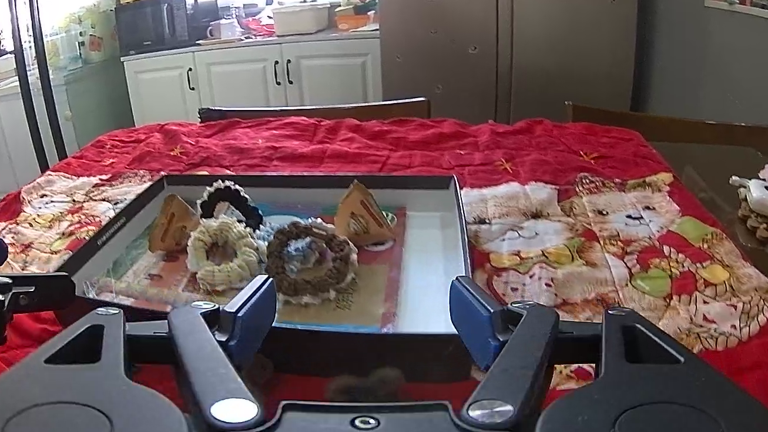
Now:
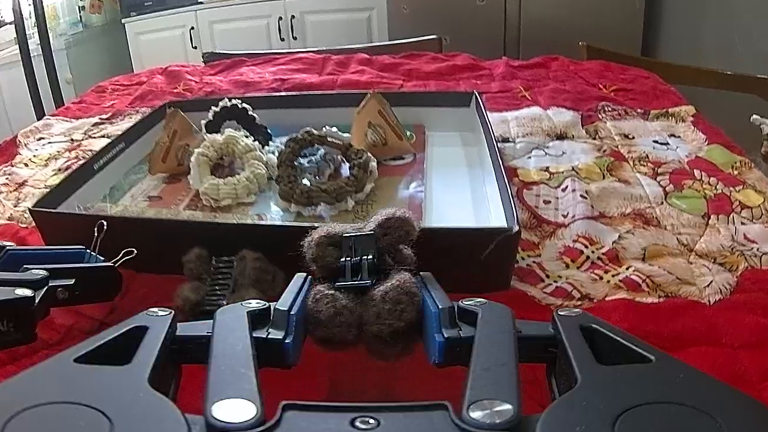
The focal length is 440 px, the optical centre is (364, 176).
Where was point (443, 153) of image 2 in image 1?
[422, 236]
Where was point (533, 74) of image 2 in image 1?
[516, 142]
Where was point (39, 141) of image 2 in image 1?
[42, 199]
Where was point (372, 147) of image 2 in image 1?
[354, 235]
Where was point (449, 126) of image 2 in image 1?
[430, 206]
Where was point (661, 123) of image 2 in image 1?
[638, 193]
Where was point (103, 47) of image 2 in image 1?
[102, 85]
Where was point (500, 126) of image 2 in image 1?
[478, 205]
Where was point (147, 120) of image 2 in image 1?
[146, 194]
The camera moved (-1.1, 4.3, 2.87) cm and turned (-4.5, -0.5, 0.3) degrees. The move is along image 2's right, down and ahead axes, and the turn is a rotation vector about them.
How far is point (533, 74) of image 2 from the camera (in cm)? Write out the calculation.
Match in image 1: (516, 142)
Lens distortion: too large to triangulate
Depth ≈ 54.7 cm
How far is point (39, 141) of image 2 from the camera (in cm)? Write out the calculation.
Match in image 1: (42, 199)
Lens distortion: too large to triangulate
Depth ≈ 48.2 cm
